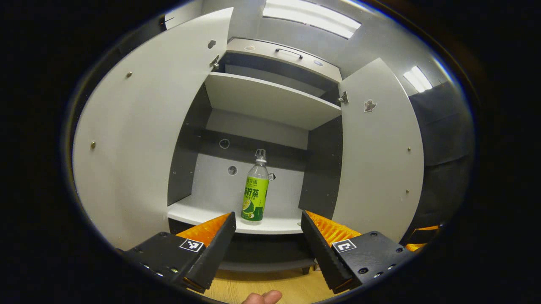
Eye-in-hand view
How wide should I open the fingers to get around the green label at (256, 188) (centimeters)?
approximately 5.3cm
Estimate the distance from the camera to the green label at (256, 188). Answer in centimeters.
approximately 31.0cm
